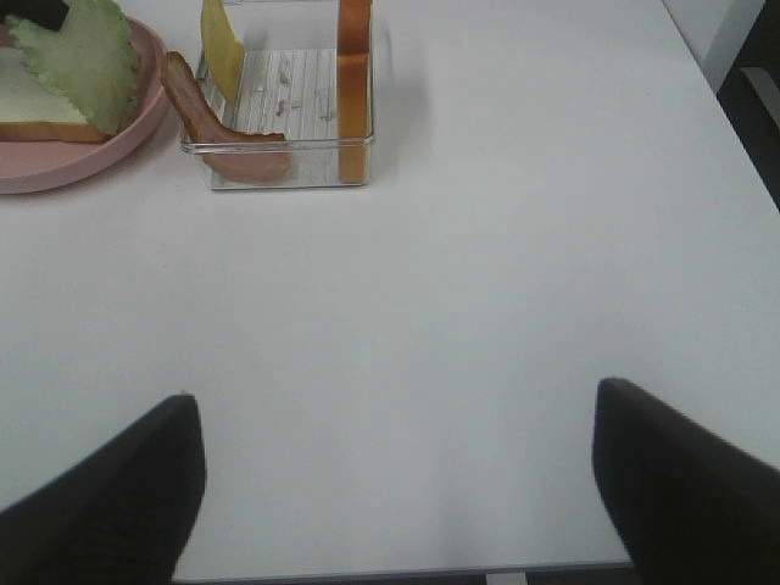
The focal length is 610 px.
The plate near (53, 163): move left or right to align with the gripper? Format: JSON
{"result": "right"}
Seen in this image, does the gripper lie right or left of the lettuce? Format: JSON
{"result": "right"}
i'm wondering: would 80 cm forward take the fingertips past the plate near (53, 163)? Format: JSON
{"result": true}
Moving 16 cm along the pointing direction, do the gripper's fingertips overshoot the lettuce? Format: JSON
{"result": false}
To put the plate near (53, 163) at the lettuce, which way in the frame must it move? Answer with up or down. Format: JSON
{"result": "up"}
